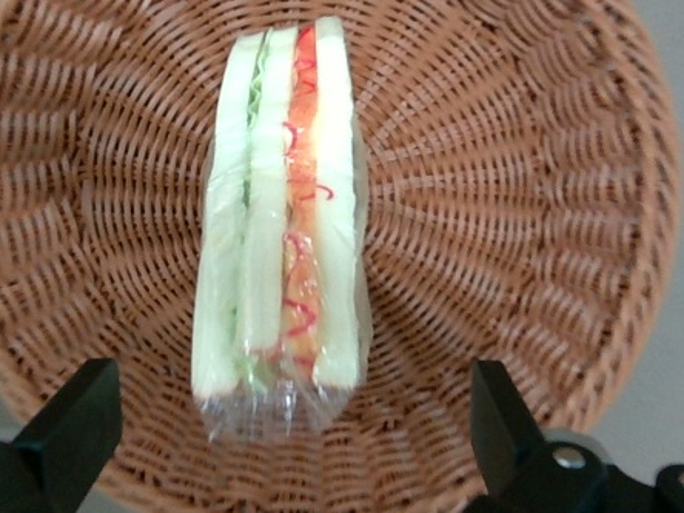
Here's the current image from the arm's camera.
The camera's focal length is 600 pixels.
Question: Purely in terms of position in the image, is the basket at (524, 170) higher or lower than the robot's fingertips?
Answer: higher

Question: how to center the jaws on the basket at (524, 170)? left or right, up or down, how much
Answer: 9.5 centimeters right, 3.7 centimeters up

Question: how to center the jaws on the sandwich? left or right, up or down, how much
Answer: 0.7 centimeters left, 3.3 centimeters up

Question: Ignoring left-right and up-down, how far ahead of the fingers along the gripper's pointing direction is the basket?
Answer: 11.5 centimeters

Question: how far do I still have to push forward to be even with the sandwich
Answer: 2.0 centimeters

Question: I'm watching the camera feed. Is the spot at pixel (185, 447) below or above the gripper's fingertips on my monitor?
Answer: below

